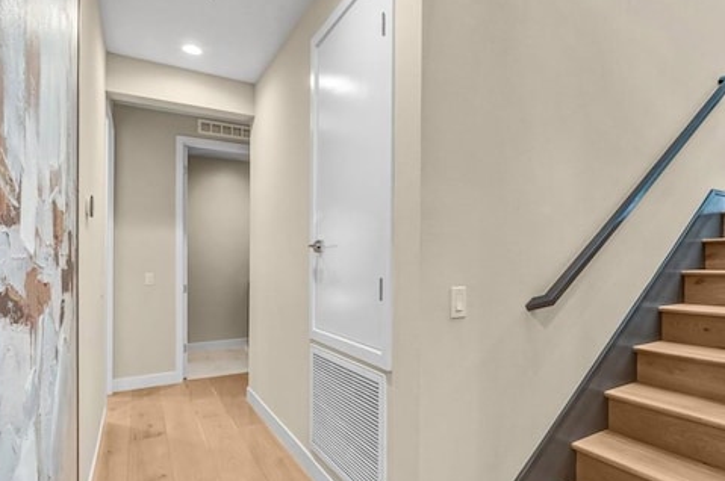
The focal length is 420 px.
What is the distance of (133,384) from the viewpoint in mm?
4137

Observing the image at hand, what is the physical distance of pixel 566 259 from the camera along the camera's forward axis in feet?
6.35

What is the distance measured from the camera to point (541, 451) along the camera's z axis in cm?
179

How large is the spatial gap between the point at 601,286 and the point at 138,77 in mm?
3642

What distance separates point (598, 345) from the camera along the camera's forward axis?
6.69ft

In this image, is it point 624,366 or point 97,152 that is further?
point 97,152

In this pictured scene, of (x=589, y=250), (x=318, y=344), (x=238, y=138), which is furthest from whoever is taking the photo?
(x=238, y=138)

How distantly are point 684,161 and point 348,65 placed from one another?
217 cm

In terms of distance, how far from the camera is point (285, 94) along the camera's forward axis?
3.16 m

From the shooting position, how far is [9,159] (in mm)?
850

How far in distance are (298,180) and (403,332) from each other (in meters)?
1.54

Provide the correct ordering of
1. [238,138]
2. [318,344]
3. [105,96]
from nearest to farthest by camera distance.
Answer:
[318,344] → [105,96] → [238,138]

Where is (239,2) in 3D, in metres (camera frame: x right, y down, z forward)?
(-0.73, -1.45, 2.75)

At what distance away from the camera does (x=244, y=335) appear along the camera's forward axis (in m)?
6.22

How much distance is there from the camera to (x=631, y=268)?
221 cm

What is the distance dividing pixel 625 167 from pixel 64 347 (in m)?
2.62

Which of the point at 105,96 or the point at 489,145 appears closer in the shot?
the point at 489,145

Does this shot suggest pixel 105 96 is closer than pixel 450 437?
No

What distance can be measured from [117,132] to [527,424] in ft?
13.9

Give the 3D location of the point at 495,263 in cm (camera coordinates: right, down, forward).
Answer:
(56, 10, 172)

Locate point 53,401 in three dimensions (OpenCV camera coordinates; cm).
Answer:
(-86, 46, 124)

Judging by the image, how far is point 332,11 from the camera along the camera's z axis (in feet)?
7.94

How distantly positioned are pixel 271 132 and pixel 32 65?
247cm
